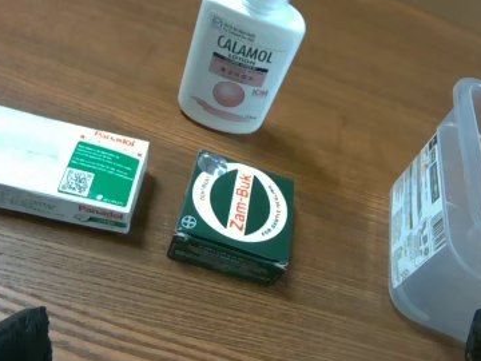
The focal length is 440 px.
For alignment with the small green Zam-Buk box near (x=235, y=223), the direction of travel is left.
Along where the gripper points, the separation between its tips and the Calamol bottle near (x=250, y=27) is 185mm.
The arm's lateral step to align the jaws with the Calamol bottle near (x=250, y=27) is 6mm to the left.
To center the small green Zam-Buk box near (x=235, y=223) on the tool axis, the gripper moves 13mm to the left and 52mm down.
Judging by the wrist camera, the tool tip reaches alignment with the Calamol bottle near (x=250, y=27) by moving up.
